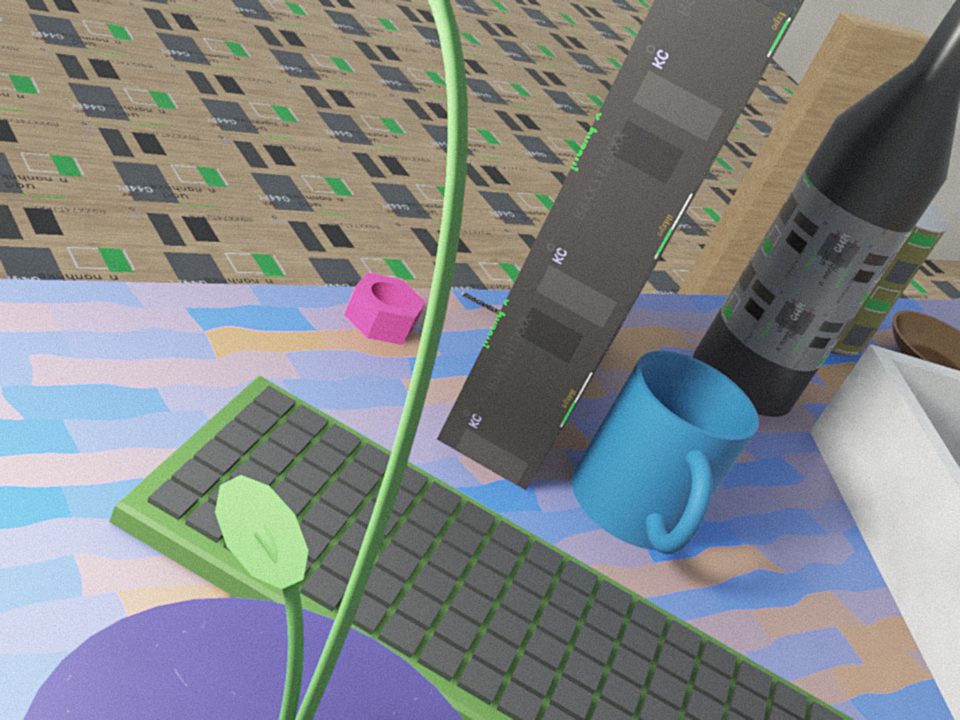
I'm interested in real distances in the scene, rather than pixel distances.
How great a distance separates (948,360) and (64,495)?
744mm

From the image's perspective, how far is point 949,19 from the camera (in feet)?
2.452

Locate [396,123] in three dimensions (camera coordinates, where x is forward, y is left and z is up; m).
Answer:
(3.253, 0.208, 0.589)

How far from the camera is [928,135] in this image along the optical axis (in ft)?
2.497

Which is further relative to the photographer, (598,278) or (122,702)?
(598,278)

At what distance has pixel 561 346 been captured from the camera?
64.8 centimetres

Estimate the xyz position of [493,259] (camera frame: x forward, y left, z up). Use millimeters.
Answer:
(2880, -30, 222)

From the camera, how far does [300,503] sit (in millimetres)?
587

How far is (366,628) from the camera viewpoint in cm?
54.4

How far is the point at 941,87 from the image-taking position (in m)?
0.756

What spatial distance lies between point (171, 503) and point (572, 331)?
21.1 centimetres

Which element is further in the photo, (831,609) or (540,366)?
(831,609)

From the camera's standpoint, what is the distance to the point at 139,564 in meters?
0.544

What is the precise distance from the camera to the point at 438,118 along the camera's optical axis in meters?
3.383

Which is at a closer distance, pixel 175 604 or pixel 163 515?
pixel 175 604

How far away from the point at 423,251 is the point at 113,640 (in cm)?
244.6

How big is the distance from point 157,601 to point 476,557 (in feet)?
0.498
